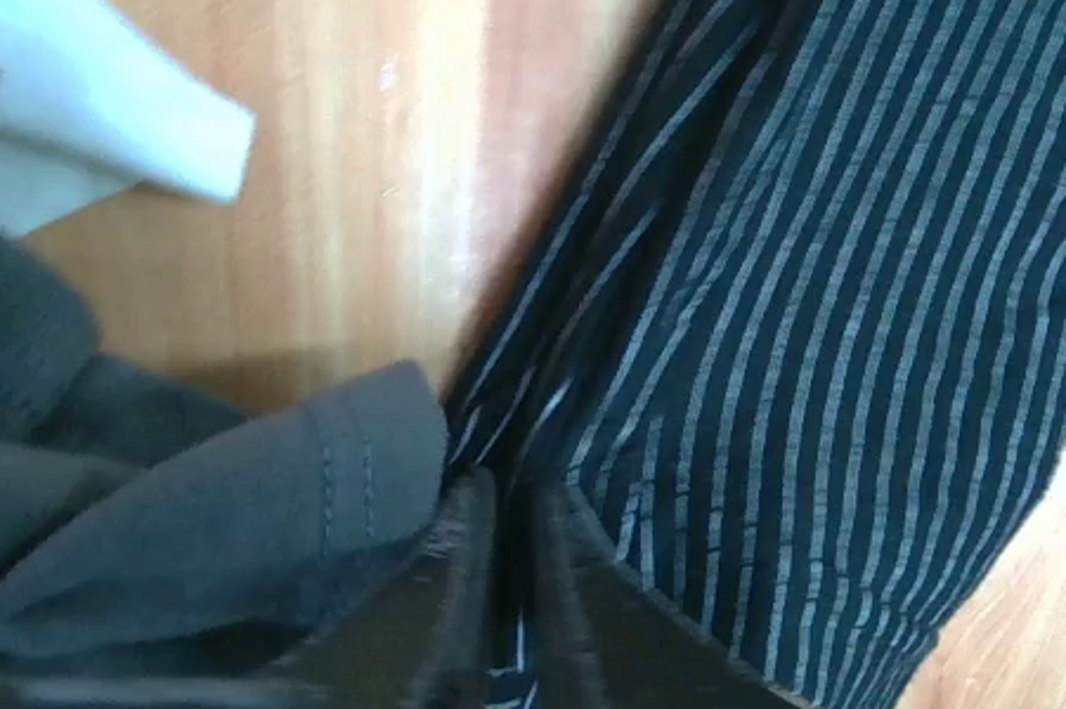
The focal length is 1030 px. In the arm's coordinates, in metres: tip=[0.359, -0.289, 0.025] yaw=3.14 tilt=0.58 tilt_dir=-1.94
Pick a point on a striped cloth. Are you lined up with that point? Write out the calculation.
Striped cloth: at (785, 360)
Spot straight below the gripper: (512, 495)
Gap right in the image ~ 0.041 m
Gap up in the image ~ 0.019 m
Image right, in the arm's axes = (cos(yaw), sin(yaw)) = (cos(3.14), sin(3.14)) = (-1.000, 0.002)
Image up, in the arm's axes = (-sin(yaw), cos(yaw)) = (-0.002, -1.000)
Move = gap right * image right + gap up * image up = 0.041 * (-1.000, 0.002) + 0.019 * (-0.002, -1.000) = (-0.041, -0.019) m
New position = tip + move = (0.359, -0.289) + (-0.041, -0.019) = (0.318, -0.308) m
Distance to move = sqrt((-0.041)**2 + (-0.019)**2) = 0.045 m
Lined up (within 0.02 m)? 0.045 >= 0.02, so no
